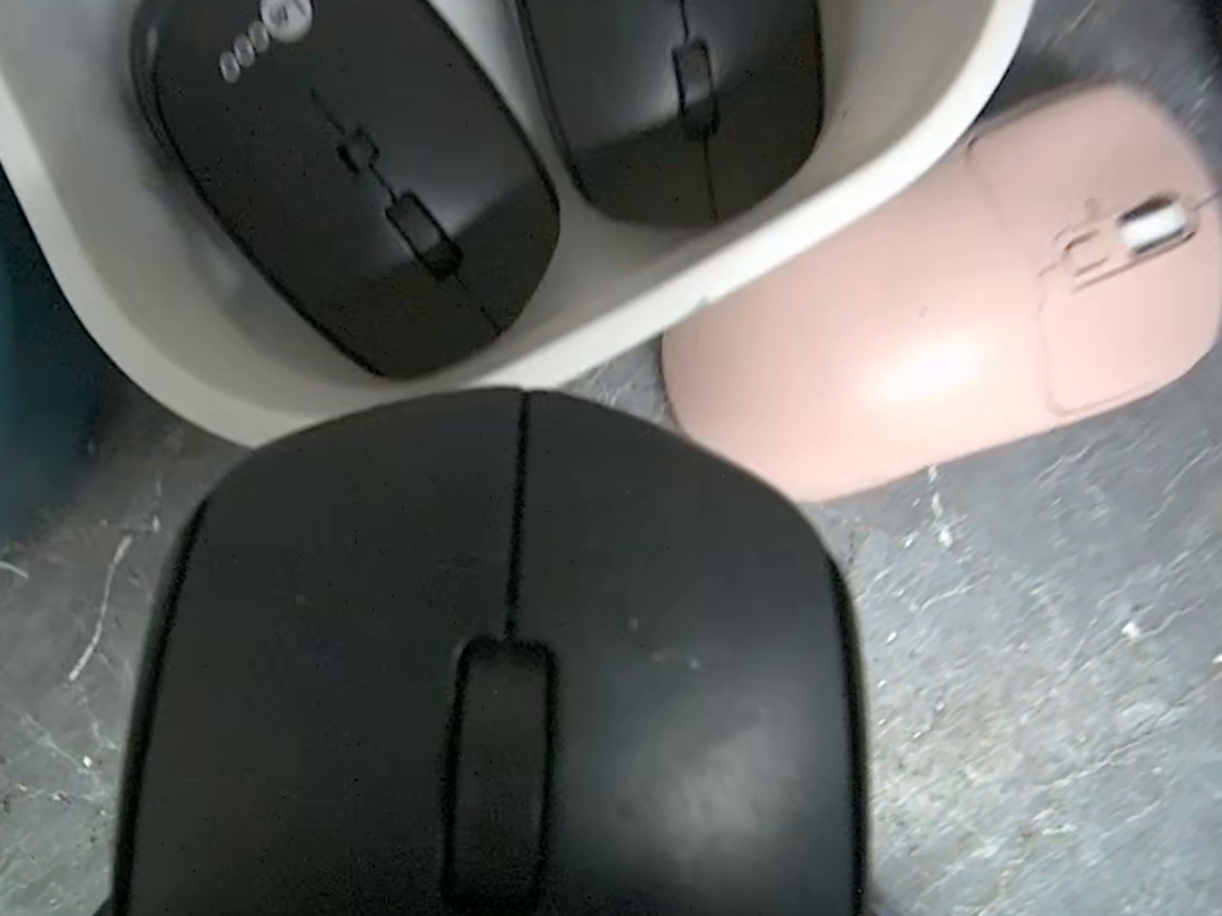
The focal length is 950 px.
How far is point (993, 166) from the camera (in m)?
0.175
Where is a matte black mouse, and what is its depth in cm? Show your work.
Position in the image: (324, 108)
Opposite edges: (228, 230), (459, 41)
Size in the image = √((459 − 228)² + (230 − 41)²) = 298 px
Physical size ≈ 5.5 cm
Distance from the camera = focal length × physical size ÷ size in the image = 950 × 5.5 ÷ 298 = 17.5 cm
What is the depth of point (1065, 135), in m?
0.179
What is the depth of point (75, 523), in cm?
21.1
